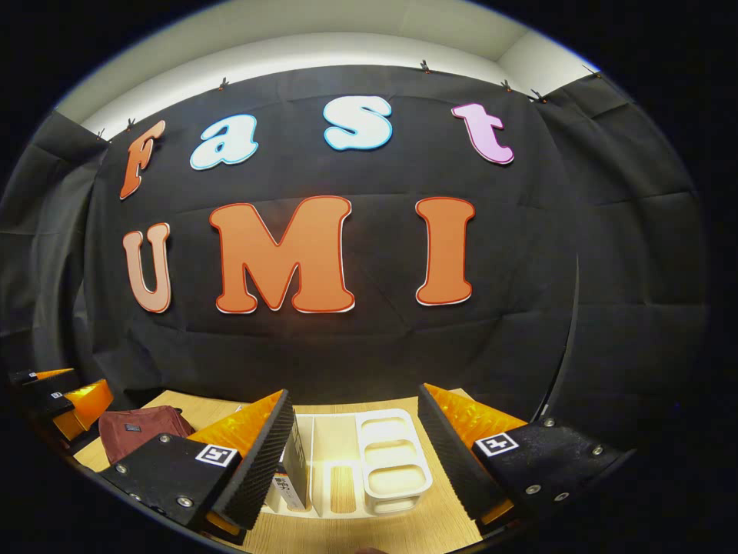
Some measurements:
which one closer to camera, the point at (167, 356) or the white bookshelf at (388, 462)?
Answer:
white bookshelf at (388, 462)
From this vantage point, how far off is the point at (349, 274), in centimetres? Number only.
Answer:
58.8
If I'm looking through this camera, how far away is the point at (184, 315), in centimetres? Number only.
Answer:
55.8
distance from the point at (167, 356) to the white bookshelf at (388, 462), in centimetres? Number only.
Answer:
73.7
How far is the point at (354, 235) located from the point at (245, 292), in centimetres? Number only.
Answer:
31.2
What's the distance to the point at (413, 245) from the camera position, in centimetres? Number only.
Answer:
59.7
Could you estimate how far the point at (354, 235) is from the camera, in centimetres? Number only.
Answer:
57.4
